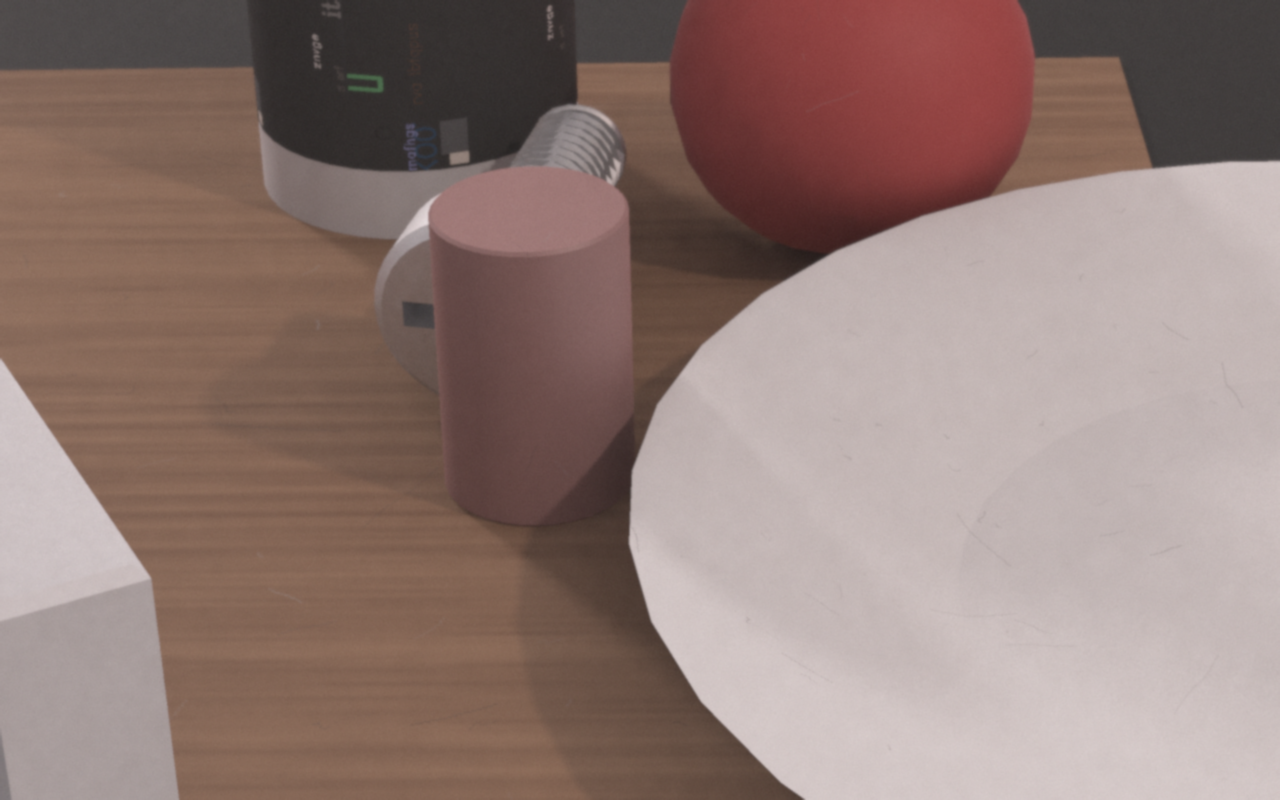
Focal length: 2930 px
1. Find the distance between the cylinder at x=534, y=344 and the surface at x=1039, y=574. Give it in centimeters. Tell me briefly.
About 8.9 centimetres apart.
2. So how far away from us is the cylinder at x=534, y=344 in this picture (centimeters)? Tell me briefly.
Depth: 47.5 centimetres.
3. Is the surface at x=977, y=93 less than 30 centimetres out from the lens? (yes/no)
No
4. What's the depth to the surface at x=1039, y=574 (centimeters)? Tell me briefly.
Looks like 47.0 centimetres.
